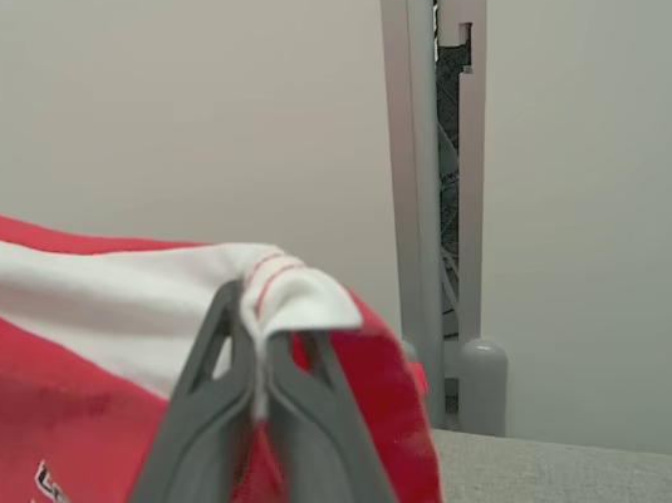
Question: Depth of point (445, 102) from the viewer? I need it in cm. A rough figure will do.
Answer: Its depth is about 47 cm.

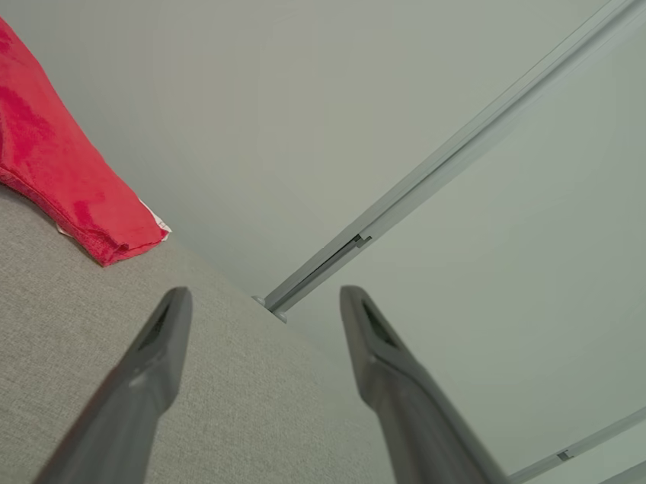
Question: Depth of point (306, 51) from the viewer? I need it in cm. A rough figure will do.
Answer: Its depth is about 62 cm.

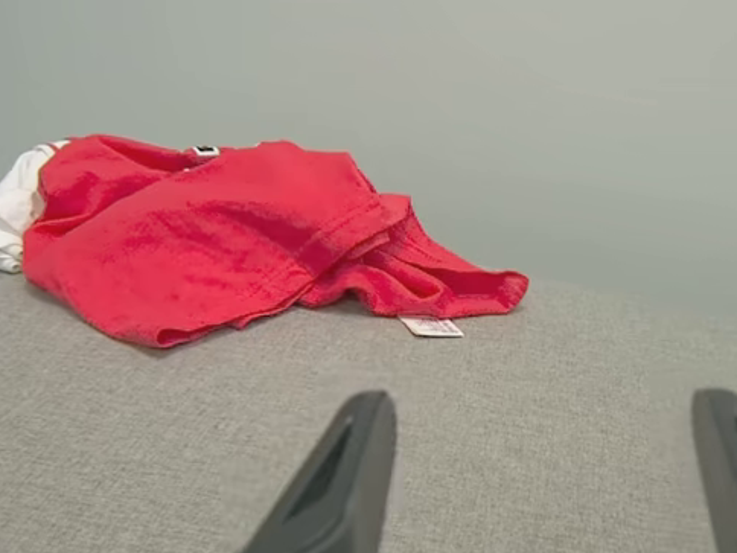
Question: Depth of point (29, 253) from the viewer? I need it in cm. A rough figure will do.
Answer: Its depth is about 41 cm.

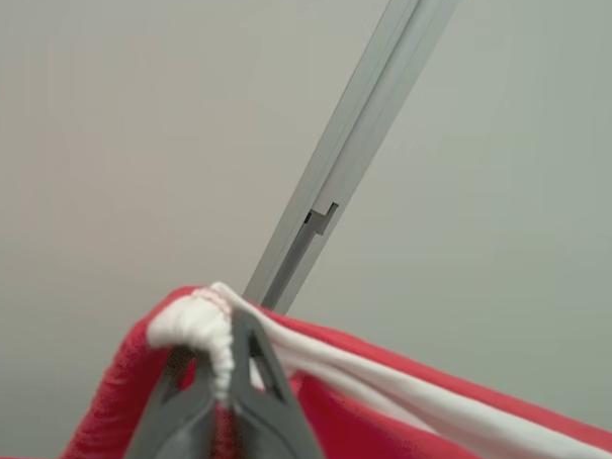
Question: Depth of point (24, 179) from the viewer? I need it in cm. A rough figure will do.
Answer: Its depth is about 33 cm.

